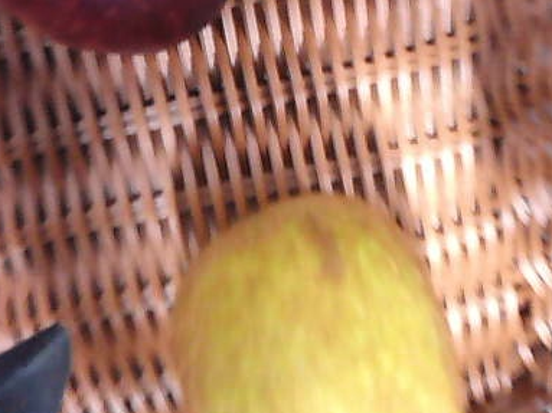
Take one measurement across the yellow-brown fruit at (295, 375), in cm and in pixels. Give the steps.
True size ≈ 5.5 cm
Edges: (187, 409), (447, 329)
Size in the image = sqrt((447 - 187)^2 + (409 - 329)^2) = 272 px
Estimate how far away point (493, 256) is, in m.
0.171
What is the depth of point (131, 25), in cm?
11.1
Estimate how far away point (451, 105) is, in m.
0.163
